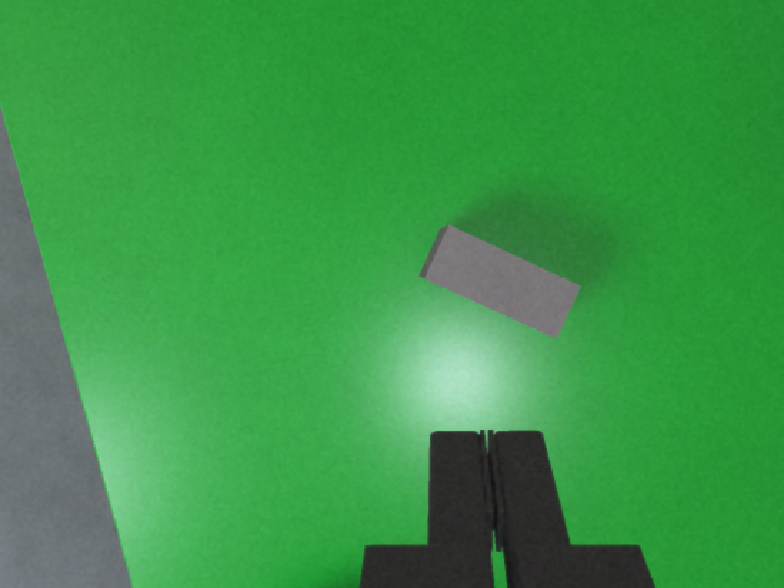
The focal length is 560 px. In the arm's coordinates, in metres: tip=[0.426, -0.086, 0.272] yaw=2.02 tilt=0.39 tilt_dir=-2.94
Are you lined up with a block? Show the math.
Block: at (499, 280)
Spot straight below the gripper: (427, 336)
Error right in the image ~ 0.033 m
Error up in the image ~ 0.033 m
Image right, in the arm's axes = (cos(yaw), sin(yaw)) = (cos(2.02), sin(2.02)) = (-0.434, 0.901)
Image up, in the arm's axes = (-sin(yaw), cos(yaw)) = (-0.901, -0.434)
Move = error right * image right + error up * image up = 0.033 * (-0.434, 0.901) + 0.033 * (-0.901, -0.434) = (-0.044, 0.015) m
Target = tip + move = (0.426, -0.086) + (-0.044, 0.015) = (0.382, -0.071) m
Distance to move = sqrt((-0.044)**2 + 0.015**2) = 0.046 m
Lined up (within 0.02 m)? 0.046 >= 0.02, so no
